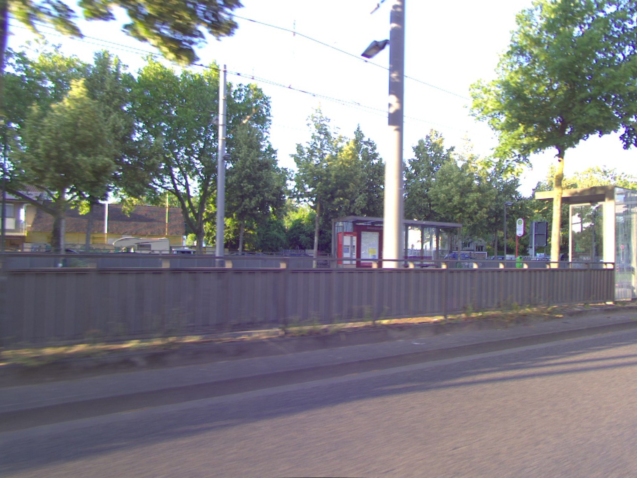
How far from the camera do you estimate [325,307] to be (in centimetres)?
528

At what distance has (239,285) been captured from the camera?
4738 mm

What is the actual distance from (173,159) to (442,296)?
33.1 m

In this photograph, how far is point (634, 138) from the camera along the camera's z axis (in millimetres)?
8631

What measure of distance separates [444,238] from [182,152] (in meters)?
48.3

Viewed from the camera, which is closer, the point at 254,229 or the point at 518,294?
the point at 518,294

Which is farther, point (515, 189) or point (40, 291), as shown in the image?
point (515, 189)

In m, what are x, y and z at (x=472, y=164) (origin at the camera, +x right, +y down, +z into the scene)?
(9.19, -4.27, 23.31)

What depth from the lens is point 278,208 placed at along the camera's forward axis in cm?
2986

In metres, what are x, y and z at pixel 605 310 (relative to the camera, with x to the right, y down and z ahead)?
(6.31, 1.52, 8.53)

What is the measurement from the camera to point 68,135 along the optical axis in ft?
46.3

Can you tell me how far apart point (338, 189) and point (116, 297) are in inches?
561

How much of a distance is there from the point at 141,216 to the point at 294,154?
35786 millimetres

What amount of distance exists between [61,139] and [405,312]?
13.8 meters

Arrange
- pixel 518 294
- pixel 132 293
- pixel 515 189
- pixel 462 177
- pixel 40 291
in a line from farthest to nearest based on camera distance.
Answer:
pixel 515 189 → pixel 462 177 → pixel 518 294 → pixel 132 293 → pixel 40 291

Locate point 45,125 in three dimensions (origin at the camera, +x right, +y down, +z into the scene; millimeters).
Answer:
(-8801, -3516, 12799)

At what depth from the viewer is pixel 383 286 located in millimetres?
5773

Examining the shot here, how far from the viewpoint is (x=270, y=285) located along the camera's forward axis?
16.1 ft

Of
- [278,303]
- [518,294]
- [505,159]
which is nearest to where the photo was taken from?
[278,303]

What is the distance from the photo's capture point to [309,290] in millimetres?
5190

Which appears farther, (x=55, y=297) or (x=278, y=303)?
(x=278, y=303)

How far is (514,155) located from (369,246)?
36.1ft

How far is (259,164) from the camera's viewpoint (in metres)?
29.9
